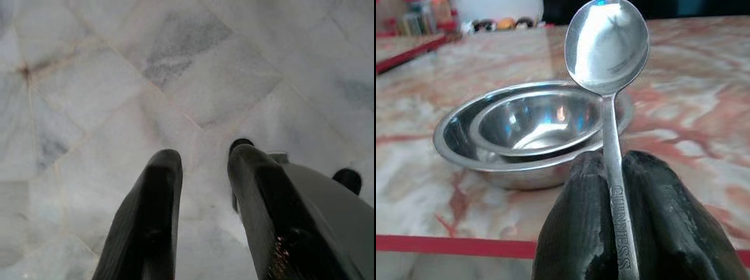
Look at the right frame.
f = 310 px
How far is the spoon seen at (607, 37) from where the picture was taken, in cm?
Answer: 13.7 cm.
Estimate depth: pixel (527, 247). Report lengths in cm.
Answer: 21.4 cm.
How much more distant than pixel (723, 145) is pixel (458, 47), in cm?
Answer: 55.5 cm.
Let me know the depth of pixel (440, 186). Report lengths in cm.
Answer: 27.9 cm.
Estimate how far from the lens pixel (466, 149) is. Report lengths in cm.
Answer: 27.5 cm.
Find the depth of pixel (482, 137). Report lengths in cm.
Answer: 27.0 cm.
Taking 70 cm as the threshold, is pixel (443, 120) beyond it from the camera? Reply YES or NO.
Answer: NO.
